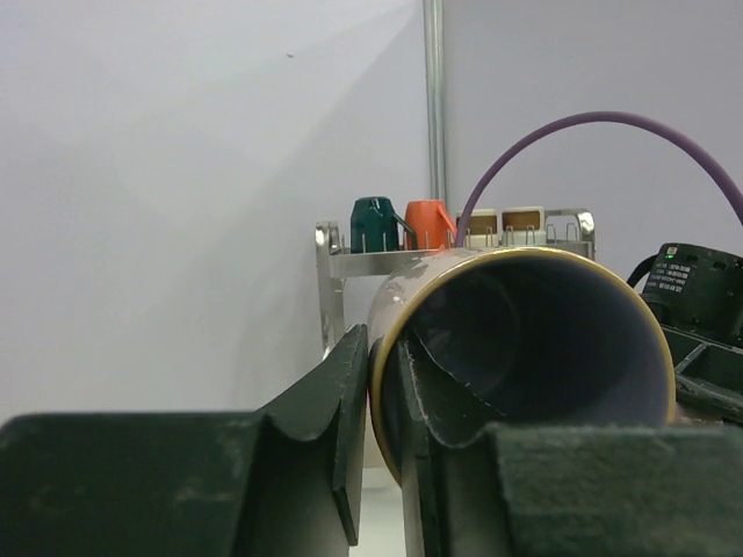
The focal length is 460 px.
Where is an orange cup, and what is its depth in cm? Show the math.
Location: (426, 215)
Opposite edges: (415, 231), (449, 214)
Size in the image = √((449 − 415)² + (231 − 214)²) = 38 px
Real size ≈ 6.1 cm
Depth = focal length × real size ÷ size in the image = 460 × 6.1 ÷ 38 = 73.8 cm
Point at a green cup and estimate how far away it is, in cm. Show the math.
Location: (375, 221)
Opposite edges: (351, 226), (404, 222)
Size in the image = √((404 − 351)² + (226 − 222)²) = 53 px
Real size ≈ 8.8 cm
Depth = focal length × real size ÷ size in the image = 460 × 8.8 ÷ 53 = 76.4 cm
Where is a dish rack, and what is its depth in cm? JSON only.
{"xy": [339, 266], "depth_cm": 61.5}
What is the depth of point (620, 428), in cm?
3.4
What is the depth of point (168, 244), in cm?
64.6
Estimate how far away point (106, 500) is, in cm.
3.1
